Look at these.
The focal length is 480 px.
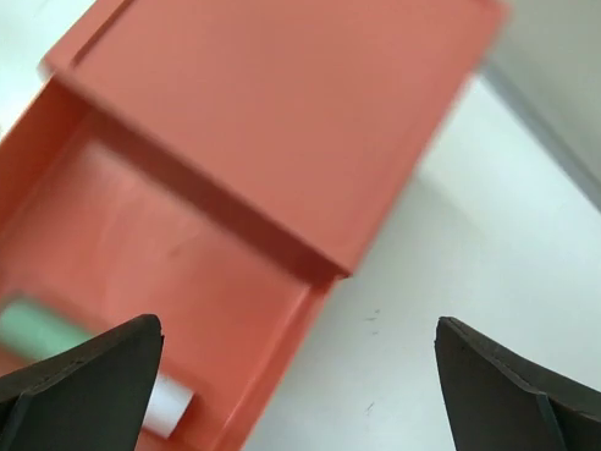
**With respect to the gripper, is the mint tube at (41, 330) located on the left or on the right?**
Left.

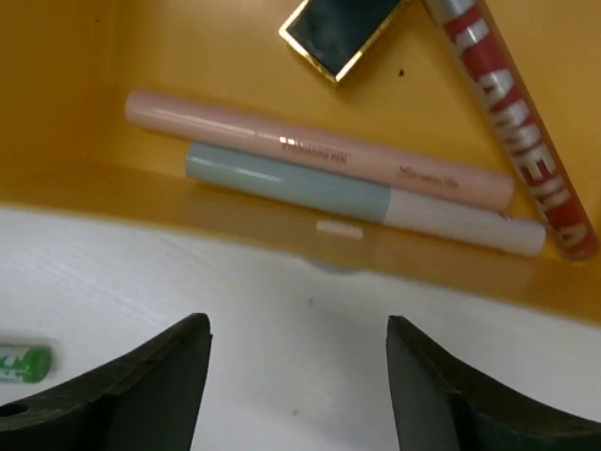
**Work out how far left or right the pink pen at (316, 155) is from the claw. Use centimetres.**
Right by 0.6 centimeters.

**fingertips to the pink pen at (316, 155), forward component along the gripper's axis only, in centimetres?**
4.8 centimeters.

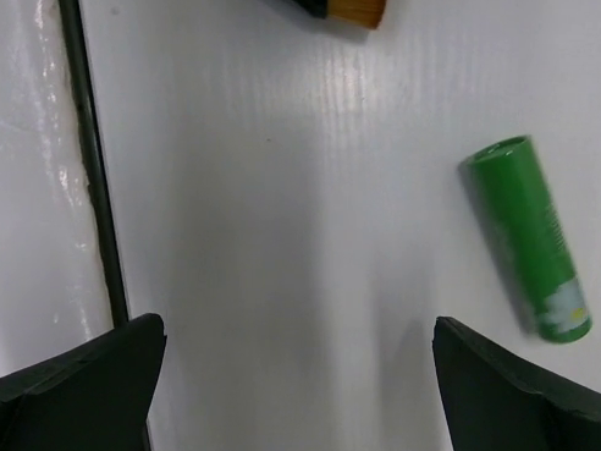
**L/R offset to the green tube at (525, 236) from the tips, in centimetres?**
Right by 7.0 centimeters.

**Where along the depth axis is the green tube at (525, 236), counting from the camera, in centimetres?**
14.7 centimeters.

